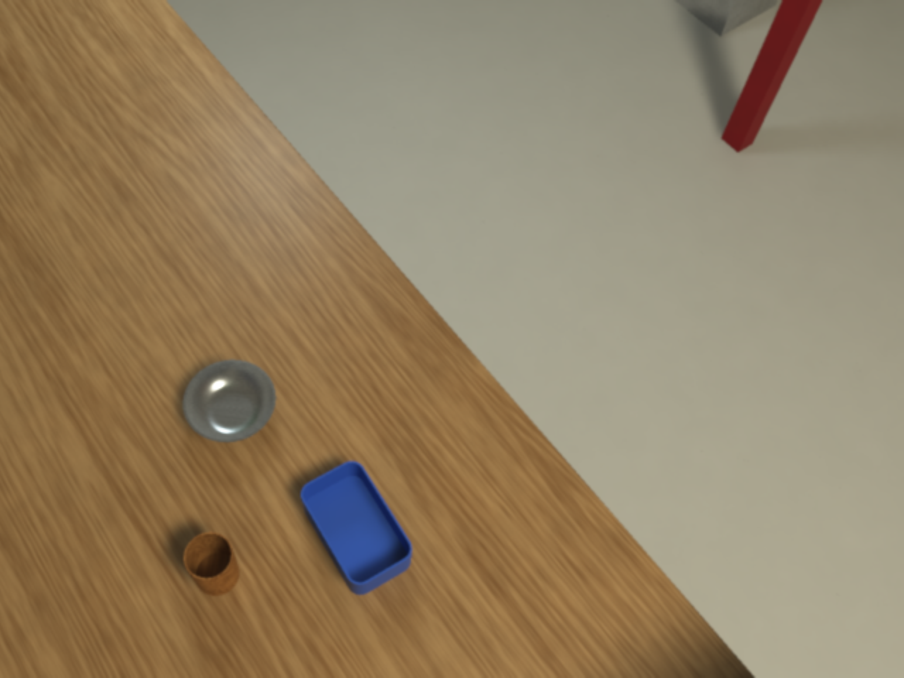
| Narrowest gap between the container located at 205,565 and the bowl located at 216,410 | 11.9 cm |
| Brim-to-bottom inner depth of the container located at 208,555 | 5.9 cm |
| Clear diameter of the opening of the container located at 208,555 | 4.7 cm |
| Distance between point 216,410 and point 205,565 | 18.9 cm |
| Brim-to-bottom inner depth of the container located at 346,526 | 3.7 cm |
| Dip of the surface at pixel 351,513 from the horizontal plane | 0 deg |
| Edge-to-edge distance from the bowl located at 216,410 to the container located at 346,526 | 9.0 cm |
